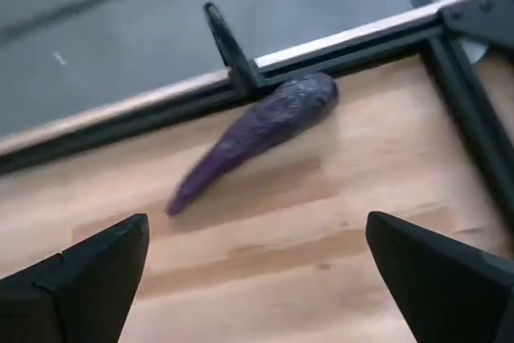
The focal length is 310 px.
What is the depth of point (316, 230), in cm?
23.2
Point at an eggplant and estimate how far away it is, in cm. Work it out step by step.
Location: (250, 141)
Endpoints: (182, 180), (334, 81)
Span in pixels = sqrt((334 - 182)^2 + (180 - 81)^2) = 181 px
Physical span ≈ 14.3 cm
Depth = focal length * physical span / span in pixels = 310 * 14.3 / 181 = 24.5 cm
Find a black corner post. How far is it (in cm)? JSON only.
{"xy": [227, 48], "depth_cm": 25.6}
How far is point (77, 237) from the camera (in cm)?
27.6
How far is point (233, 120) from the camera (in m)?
0.272
